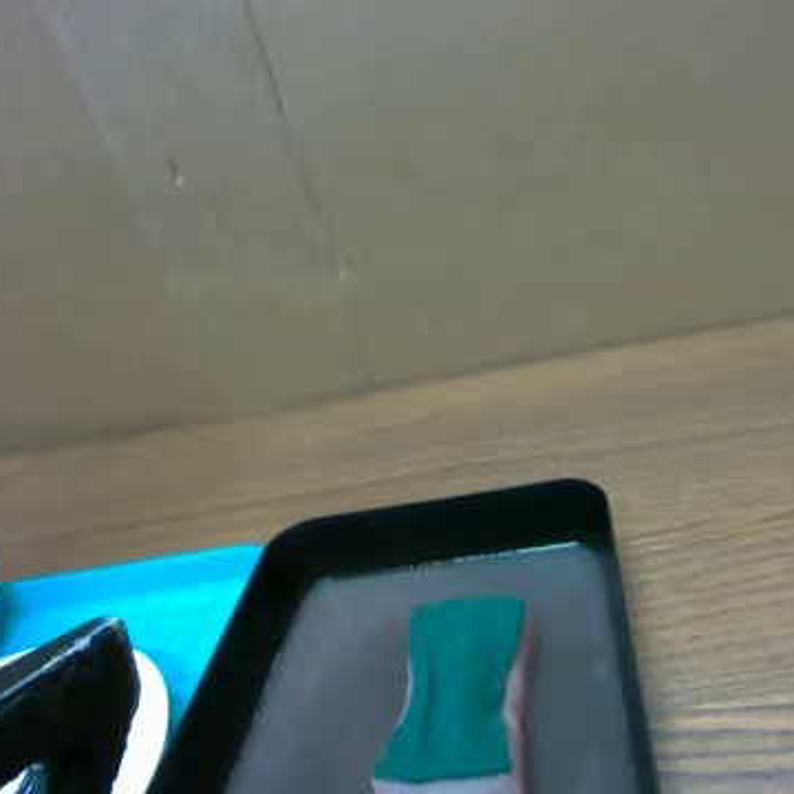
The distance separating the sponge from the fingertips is 18.5 centimeters.
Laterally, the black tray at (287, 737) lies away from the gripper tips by 8.5 centimeters to the left.
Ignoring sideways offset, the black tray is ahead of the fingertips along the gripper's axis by 15.5 centimeters.
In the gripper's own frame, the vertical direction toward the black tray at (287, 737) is down.
